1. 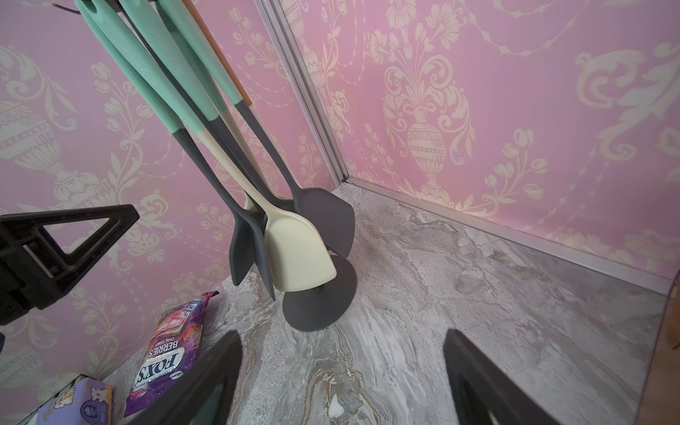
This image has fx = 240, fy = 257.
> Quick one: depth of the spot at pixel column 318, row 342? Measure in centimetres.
35.0 centimeters.
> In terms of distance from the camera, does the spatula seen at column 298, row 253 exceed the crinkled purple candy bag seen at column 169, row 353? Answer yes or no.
No.
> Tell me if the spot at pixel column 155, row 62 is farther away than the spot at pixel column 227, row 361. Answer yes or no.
Yes.
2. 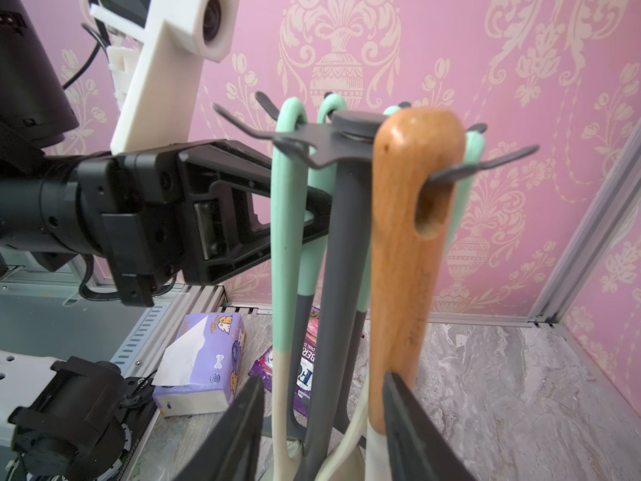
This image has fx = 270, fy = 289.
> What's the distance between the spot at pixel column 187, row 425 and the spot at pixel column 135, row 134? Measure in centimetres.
41.3 centimeters.
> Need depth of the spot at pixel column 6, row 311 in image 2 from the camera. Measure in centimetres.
55.3 centimeters.
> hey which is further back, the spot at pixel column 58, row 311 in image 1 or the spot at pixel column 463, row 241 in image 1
The spot at pixel column 58, row 311 in image 1.
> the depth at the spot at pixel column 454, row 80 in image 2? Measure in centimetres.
38.9 centimeters.
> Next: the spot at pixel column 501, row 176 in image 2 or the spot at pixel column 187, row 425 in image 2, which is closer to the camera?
The spot at pixel column 187, row 425 in image 2.
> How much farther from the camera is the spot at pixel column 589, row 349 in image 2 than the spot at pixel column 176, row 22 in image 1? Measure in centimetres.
30.9 centimeters.
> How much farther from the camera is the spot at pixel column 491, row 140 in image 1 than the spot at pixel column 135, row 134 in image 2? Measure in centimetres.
20.2 centimeters.
